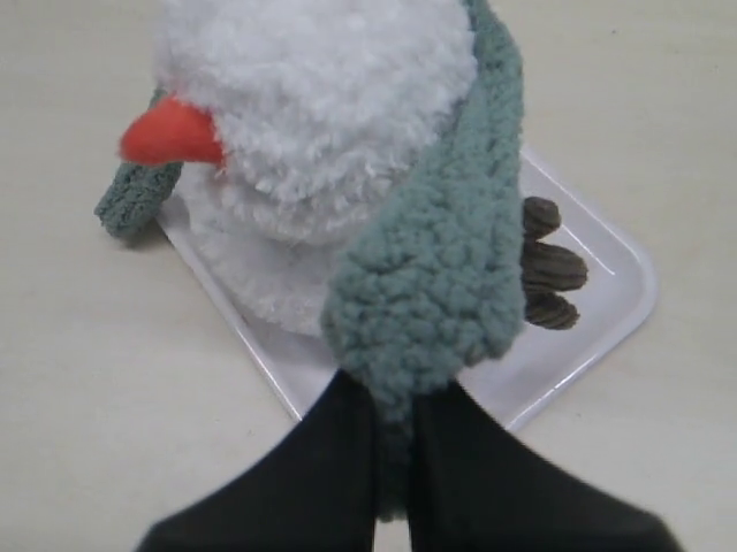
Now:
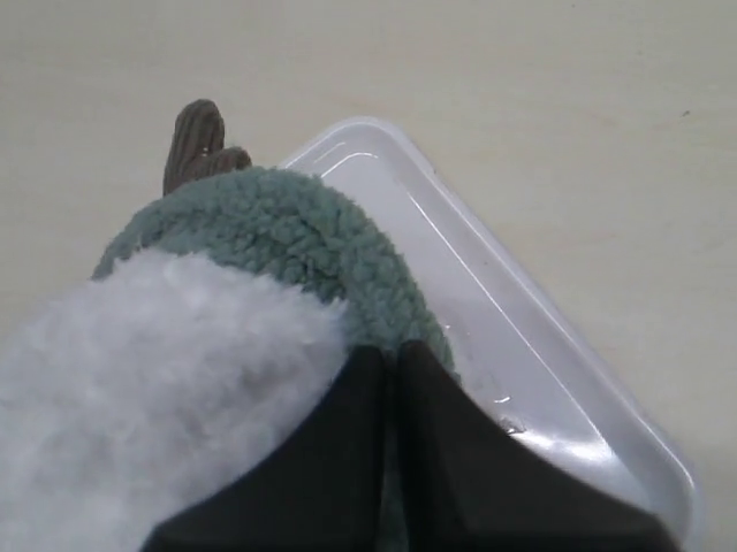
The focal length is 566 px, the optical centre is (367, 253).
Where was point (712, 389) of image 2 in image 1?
[651, 211]
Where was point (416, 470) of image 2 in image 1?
on the gripper
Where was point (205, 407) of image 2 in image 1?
out of view
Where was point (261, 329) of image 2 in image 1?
out of view
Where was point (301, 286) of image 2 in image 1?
out of view
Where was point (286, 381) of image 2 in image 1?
out of view
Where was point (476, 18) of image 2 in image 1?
out of view
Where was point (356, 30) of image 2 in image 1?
out of view
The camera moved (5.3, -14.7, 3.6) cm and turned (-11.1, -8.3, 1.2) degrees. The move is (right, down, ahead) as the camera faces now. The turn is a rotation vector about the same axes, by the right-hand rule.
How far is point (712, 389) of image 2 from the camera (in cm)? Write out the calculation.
Same point in image 1: (651, 211)
Lens distortion: small
Corrected for the turn = (651, 211) rotated by (11.1, 8.3, -1.2) degrees = (774, 80)
Parallax in y = 80 − 389 = -309 px
Pixels from centre = 80 − 253 = -173 px
Depth = (focal length × move down − pixels from centre × move ahead) ÷ parallax = (566 × (-14.7) − (-173) × 3.6) ÷ (-309) = (-8320.2 − (-622.8)) ÷ (-309) = -7697.4 ÷ (-309) = 24.9 cm
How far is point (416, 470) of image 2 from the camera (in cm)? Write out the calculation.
Same point in image 1: it moves with the camera, so can't triangulate
Depth ≈ 8.6 cm
